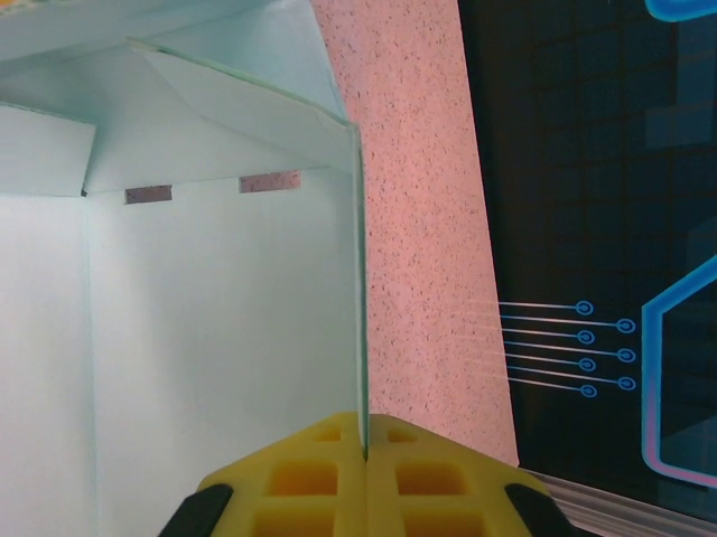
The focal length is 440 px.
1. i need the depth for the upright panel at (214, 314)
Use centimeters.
17.2 cm.
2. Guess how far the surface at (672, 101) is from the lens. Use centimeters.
It's 36.8 cm away.
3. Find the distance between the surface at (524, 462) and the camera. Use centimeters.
61.3 cm, roughly.
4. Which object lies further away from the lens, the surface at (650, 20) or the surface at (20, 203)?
It's the surface at (650, 20).
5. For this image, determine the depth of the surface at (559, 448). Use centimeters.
57.2 cm or so.
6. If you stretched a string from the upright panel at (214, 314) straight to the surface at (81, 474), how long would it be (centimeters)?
roughly 8.0 cm
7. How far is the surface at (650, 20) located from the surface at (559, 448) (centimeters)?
Best guess: 48.9 cm.
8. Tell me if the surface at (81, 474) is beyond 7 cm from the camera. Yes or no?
yes
